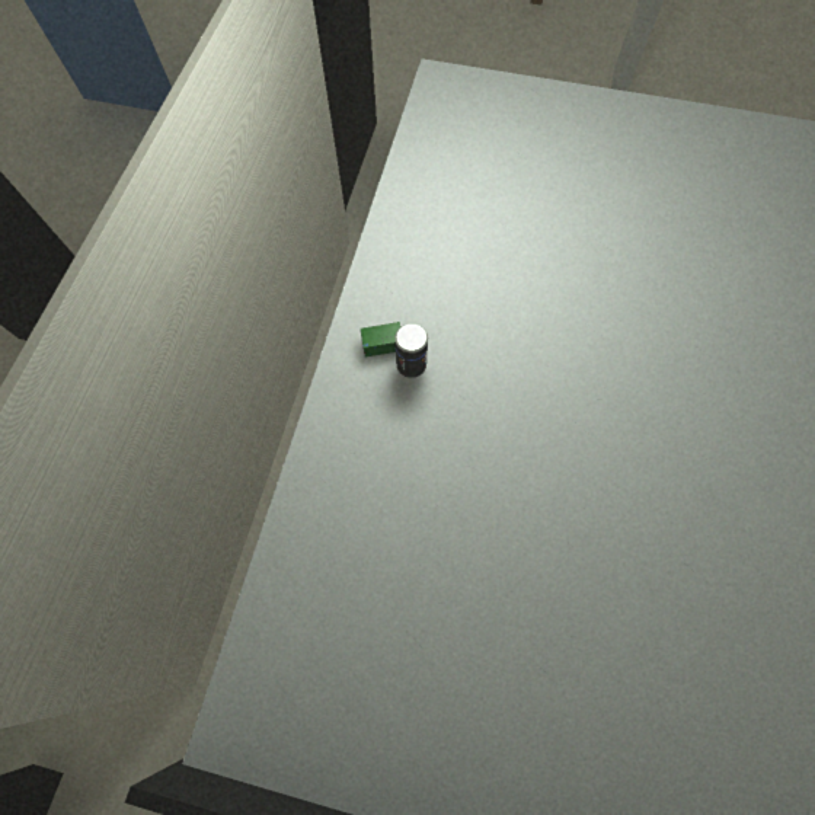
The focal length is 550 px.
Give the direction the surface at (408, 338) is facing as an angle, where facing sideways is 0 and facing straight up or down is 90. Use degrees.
around 90°
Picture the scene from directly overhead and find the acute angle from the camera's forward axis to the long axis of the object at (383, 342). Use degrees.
around 80°
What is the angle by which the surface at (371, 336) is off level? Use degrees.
around 0°
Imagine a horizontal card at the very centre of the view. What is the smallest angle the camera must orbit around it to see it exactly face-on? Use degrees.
around 23°
